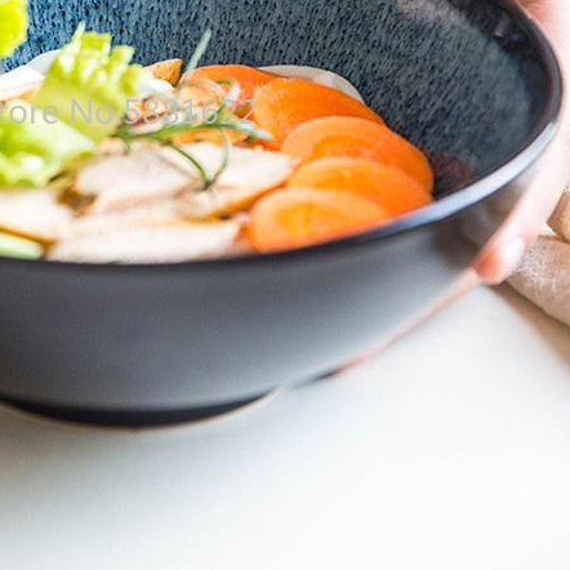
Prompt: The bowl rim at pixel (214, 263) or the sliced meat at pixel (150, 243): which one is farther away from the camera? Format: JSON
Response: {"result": "sliced meat"}

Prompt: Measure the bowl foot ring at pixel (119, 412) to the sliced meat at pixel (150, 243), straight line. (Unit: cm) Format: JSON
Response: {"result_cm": 4.0}

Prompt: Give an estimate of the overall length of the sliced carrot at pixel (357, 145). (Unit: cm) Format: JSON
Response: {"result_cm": 3.8}

